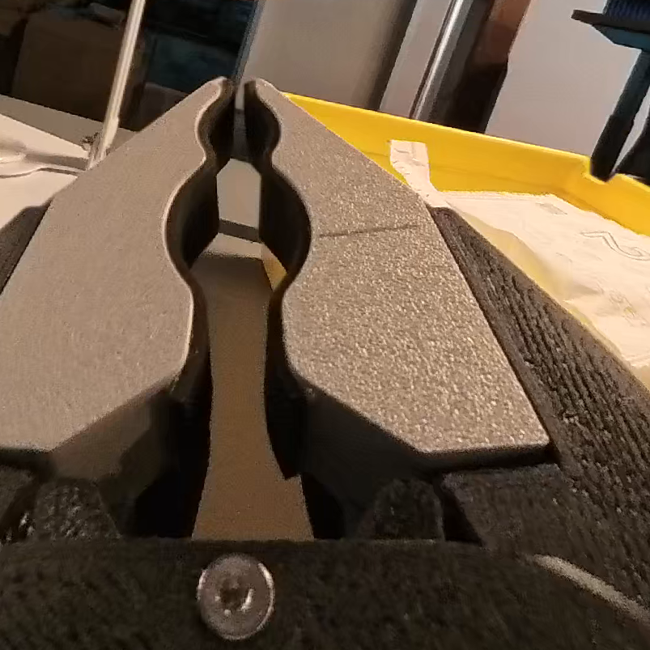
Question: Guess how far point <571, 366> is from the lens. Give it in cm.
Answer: 8.0 cm

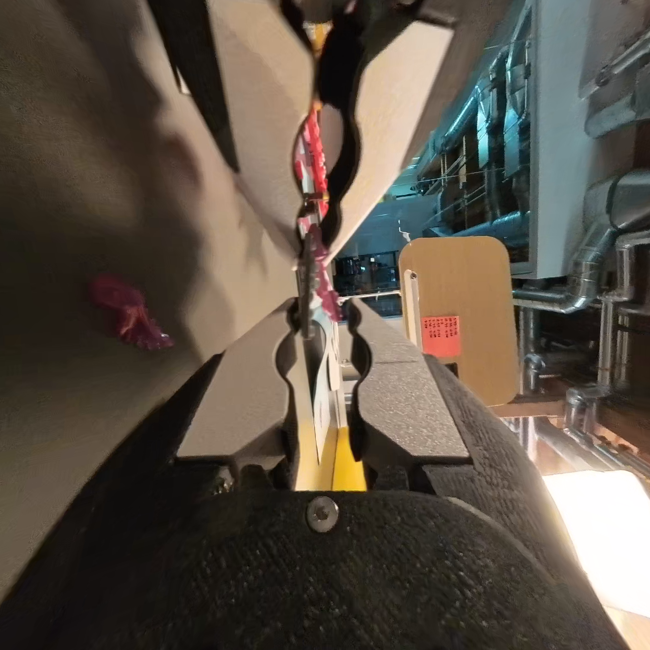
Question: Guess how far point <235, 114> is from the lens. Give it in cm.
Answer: 8.1 cm

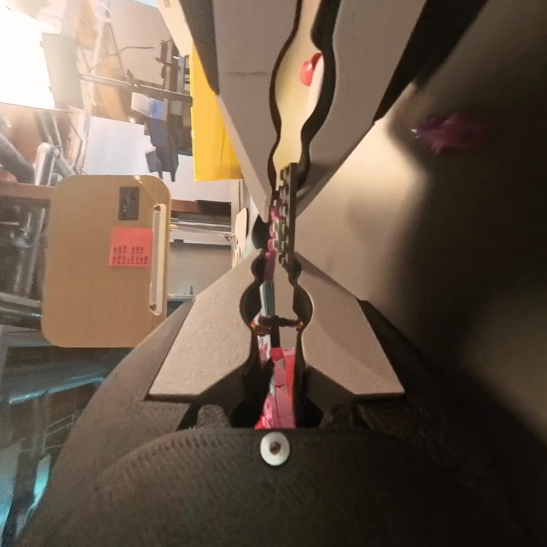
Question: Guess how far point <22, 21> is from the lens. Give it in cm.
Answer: 67.2 cm

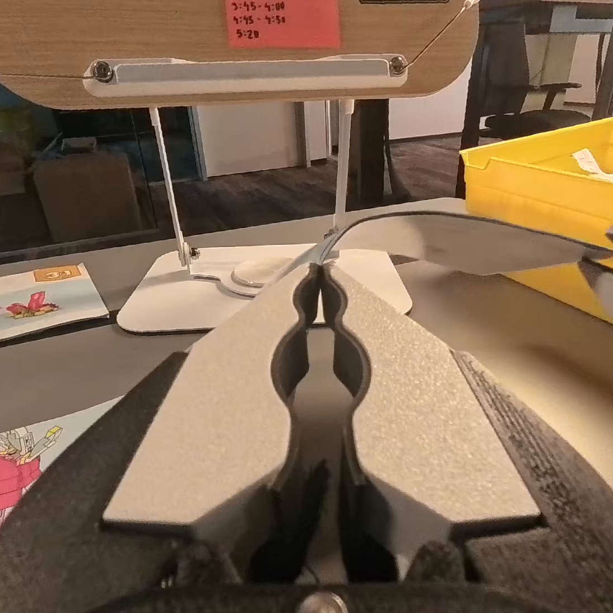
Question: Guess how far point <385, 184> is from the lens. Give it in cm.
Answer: 323.4 cm

